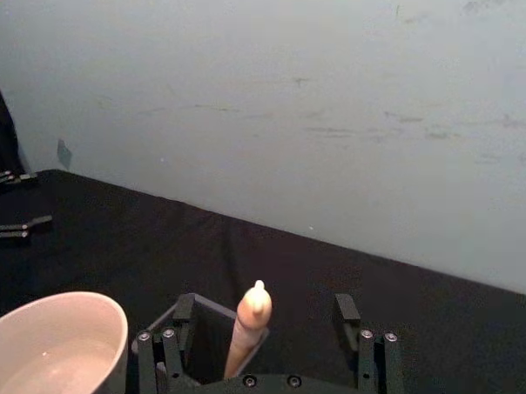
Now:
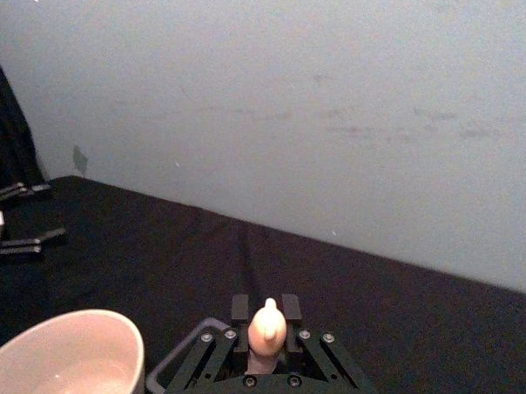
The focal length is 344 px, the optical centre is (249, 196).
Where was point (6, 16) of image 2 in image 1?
out of view
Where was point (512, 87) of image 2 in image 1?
[469, 95]
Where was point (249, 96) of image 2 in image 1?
[234, 96]
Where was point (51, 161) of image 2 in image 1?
[34, 154]
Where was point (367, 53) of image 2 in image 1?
[343, 59]
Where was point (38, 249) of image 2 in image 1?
[26, 234]
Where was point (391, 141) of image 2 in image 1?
[364, 141]
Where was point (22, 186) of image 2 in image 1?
[9, 174]
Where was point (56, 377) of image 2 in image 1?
[43, 354]
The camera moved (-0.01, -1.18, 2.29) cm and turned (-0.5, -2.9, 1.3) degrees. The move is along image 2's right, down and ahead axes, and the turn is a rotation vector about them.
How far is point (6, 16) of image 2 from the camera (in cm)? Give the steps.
In image 1: out of view, so can't triangulate
Depth by eye ≈ 71.0 cm
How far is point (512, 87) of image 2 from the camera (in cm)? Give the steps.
In image 1: (469, 95)
Lens distortion: small
With the camera's turn undone = (469, 95) rotated by (0.5, 2.9, -1.3) degrees = (493, 83)
Shift in x = 493 - 512 = -19 px
Pixels from centre = 493 - 249 = 244 px
Depth = (focal length × move right - pixels from centre × move ahead) / shift = (344 × (-0.01) - 244 × 2.29) / (-19) = (-3.44 - 558.76) / (-19) = -562.2 / (-19) = 29.6 cm
